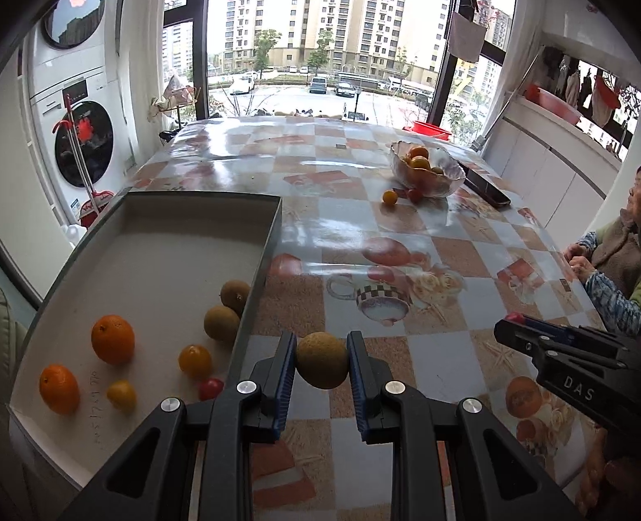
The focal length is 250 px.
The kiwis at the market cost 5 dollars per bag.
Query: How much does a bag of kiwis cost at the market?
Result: A bag of kiwis costs 5 dollars.
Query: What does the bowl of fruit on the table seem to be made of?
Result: Clear glass
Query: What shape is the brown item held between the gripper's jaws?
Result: Round
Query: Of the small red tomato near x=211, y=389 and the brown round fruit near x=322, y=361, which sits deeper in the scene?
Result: The small red tomato
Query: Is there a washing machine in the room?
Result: Yes, on the left
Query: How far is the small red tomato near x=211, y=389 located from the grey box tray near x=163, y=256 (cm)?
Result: Roughly 15.5 centimeters
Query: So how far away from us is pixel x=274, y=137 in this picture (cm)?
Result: Roughly 46.7 centimeters
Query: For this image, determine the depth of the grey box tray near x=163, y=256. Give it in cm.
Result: Roughly 22.3 centimeters
